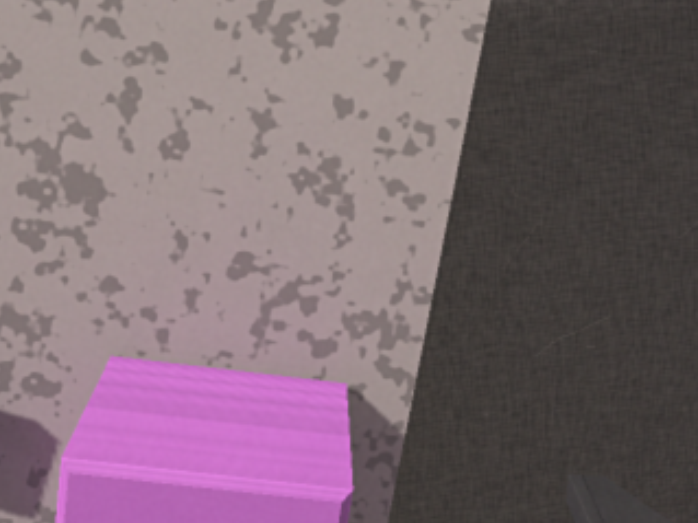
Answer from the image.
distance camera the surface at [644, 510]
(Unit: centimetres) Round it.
15 cm

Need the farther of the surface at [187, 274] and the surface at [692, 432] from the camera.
the surface at [692, 432]

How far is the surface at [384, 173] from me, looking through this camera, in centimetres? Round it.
16 cm

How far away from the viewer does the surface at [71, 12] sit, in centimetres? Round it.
15 cm

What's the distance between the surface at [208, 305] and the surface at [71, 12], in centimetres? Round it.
5 cm

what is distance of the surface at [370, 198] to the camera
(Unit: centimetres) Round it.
16 cm

